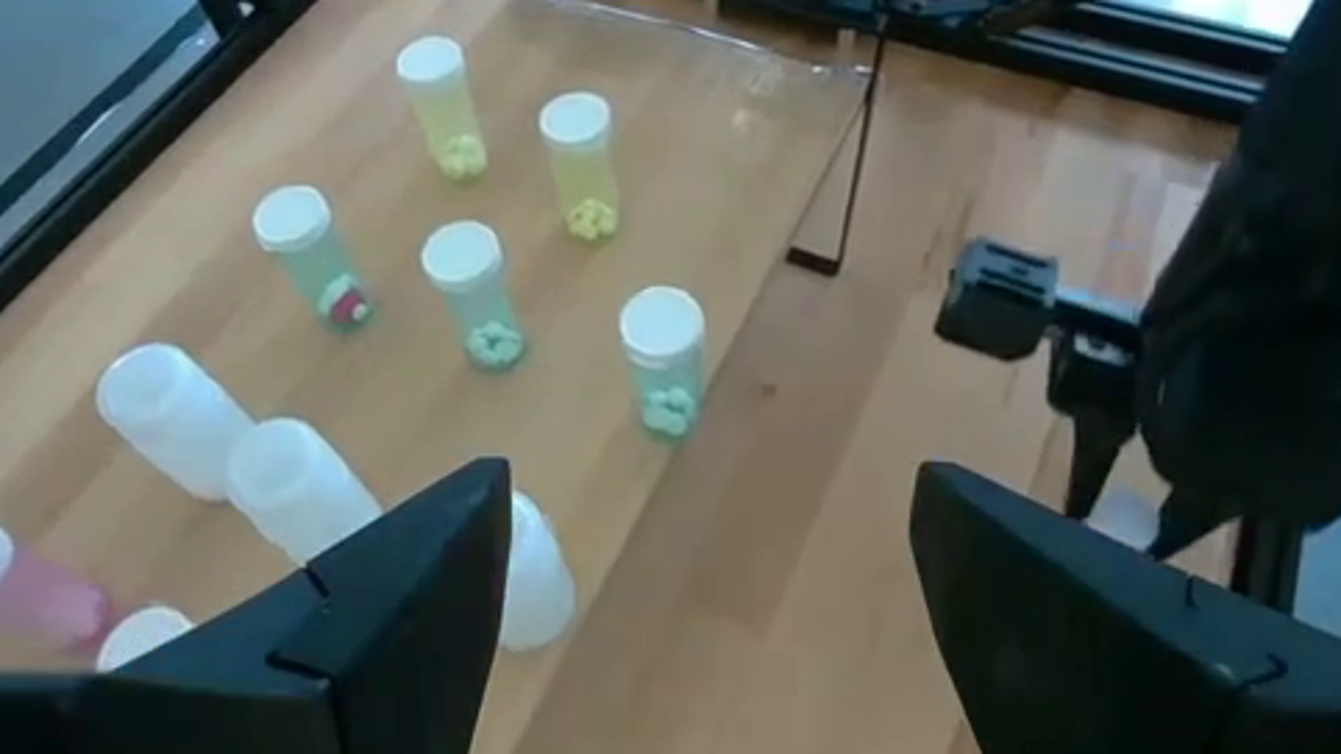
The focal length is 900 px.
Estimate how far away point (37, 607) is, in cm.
28.0
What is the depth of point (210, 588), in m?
0.313
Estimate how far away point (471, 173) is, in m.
0.407
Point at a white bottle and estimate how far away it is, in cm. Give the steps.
Position in the image: (301, 493)
Edges: (252, 522), (336, 454)
Size in pixels = √((336 − 252)² + (522 − 454)²) = 108 px
Physical size ≈ 3.2 cm
Depth = focal length × physical size / size in pixels = 900 × 3.2 / 108 = 26.7 cm
